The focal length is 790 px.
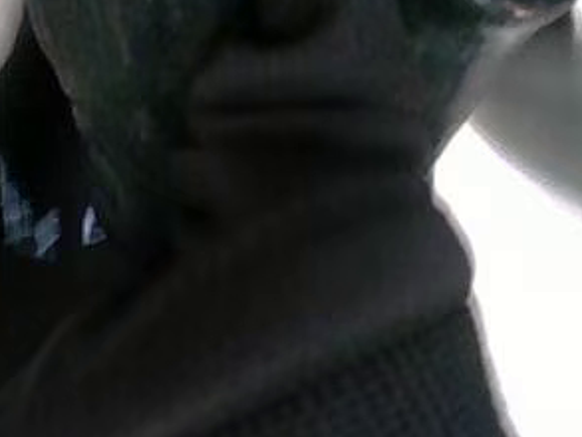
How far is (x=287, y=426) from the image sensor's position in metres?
0.059

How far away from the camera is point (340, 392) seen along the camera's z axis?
0.195 ft

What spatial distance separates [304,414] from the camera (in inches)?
2.32

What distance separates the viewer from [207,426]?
0.191ft

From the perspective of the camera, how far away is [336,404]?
5.9 cm

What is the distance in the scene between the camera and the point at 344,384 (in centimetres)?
6.0
